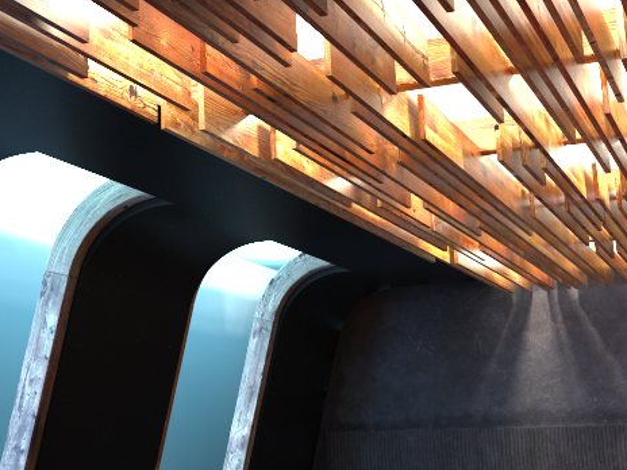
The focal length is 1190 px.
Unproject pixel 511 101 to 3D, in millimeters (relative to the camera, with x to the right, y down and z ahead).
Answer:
(786, -537, 4853)

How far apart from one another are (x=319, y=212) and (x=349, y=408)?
4.43 m

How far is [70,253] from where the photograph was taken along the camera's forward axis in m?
7.06

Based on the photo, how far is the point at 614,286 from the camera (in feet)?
35.6

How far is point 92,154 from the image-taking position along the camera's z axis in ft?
18.8

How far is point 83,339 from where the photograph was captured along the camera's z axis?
7272 mm

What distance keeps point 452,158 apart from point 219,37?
205cm

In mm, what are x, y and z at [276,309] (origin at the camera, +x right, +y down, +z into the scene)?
(-320, 630, 10116)

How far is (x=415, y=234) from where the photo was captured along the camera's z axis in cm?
768

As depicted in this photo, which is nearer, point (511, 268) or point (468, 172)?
point (468, 172)

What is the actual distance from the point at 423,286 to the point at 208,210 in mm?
4568

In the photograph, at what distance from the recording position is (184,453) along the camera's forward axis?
35.9ft

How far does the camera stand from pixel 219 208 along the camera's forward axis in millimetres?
7195

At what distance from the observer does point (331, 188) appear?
20.3ft

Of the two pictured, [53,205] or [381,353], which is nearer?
[53,205]

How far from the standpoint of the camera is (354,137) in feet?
17.0

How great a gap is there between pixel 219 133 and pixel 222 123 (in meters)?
0.06

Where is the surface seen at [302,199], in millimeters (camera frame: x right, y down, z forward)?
(-71, -213, 7023)

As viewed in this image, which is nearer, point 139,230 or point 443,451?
point 139,230

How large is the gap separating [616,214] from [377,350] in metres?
4.34

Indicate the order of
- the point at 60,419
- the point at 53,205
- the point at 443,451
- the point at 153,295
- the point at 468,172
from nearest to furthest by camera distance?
the point at 468,172 < the point at 60,419 < the point at 153,295 < the point at 53,205 < the point at 443,451

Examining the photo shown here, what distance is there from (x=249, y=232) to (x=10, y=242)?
1.85m

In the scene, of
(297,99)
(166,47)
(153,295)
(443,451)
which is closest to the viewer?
(166,47)
